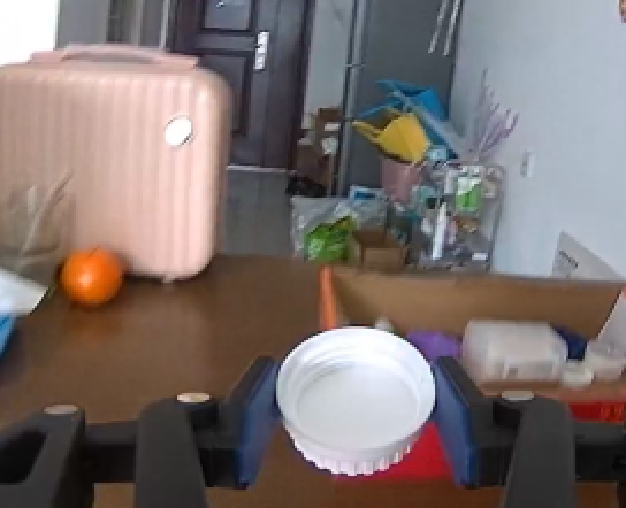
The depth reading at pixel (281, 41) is 185.2 inches.
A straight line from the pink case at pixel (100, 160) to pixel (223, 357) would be 10.1 inches long.
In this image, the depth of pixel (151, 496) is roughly 2.9 inches.
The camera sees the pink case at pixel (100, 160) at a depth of 24.7 inches.
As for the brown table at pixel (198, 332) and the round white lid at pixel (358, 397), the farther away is the brown table.
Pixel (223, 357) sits 21.3 inches from the camera.
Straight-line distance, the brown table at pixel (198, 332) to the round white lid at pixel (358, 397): 17.9 inches.
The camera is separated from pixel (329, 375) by 5.9 inches.
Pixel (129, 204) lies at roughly 25.4 inches from the camera.
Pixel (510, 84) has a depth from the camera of 88.6 inches.
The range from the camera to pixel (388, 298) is 23.4 inches.
